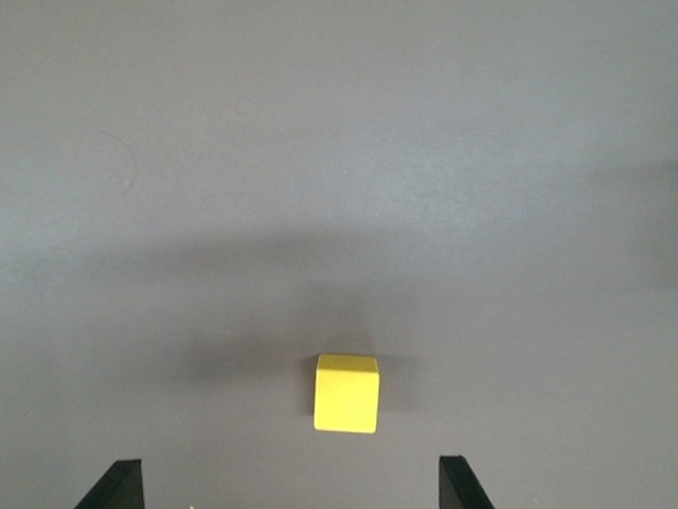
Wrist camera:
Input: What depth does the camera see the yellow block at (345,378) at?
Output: About 39.4 centimeters.
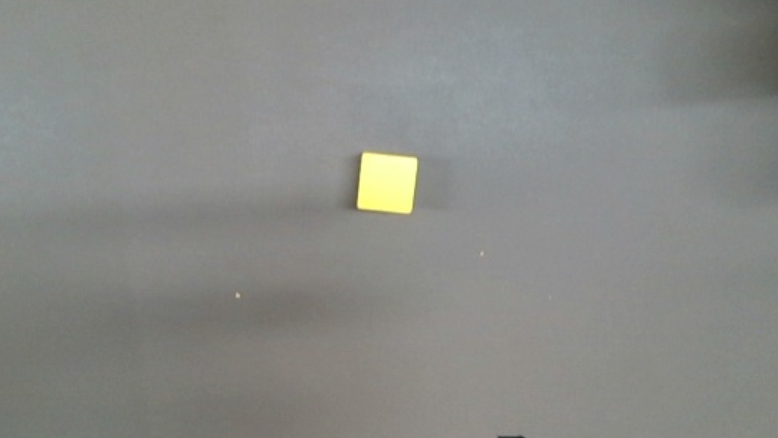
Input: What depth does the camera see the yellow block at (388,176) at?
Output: About 50.5 centimeters.
